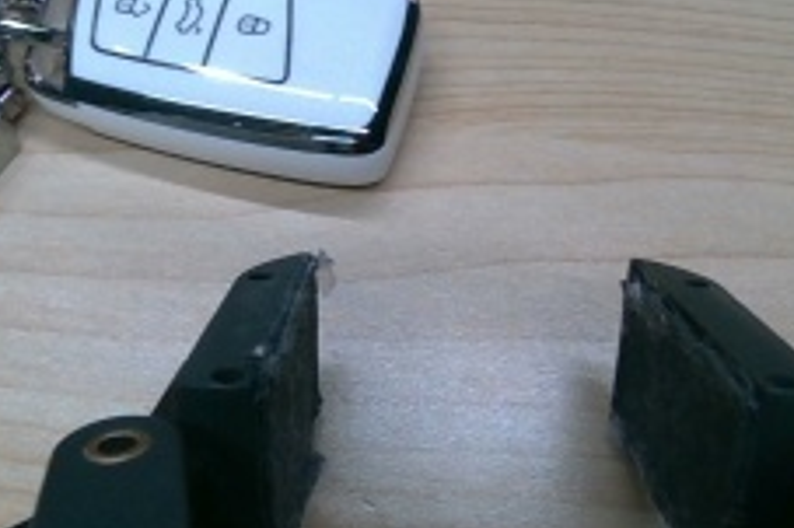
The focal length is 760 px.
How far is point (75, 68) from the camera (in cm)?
12.5
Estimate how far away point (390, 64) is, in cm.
12.2
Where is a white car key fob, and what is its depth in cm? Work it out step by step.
Location: (232, 57)
Edge pixels: (37, 23), (409, 86)
Apparent span = √((409 − 37)² + (86 − 23)²) = 377 px
True span ≈ 6.6 cm
Distance = focal length × true span / apparent span = 760 × 6.6 / 377 = 13.3 cm
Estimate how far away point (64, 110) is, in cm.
12.8
